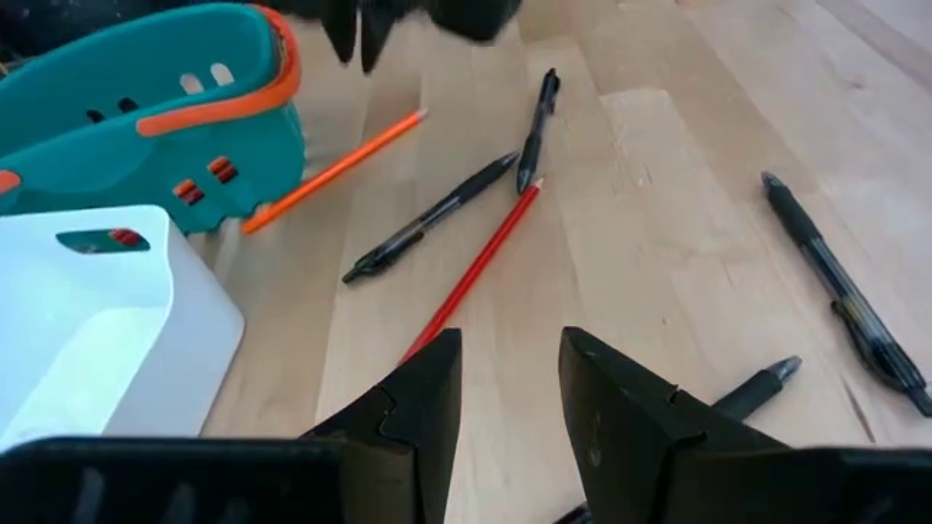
The black pen near (376,261) — how far ahead of the fingertips along the approach axis in meters?
Answer:
0.173 m
Please say if the black pen near (376,261) is on the left or right of the tool.
Answer:
left
Say whether the red pencil near (510,223) is less than 0.092 m from the pincer tips.
Answer:
no
Is the teal basket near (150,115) within a radius of 0.4 m around the gripper fingertips?
Answer:
yes
Give the lateral move that would center the gripper on the orange pencil near (254,224). [meters]
Answer:
0.164 m left
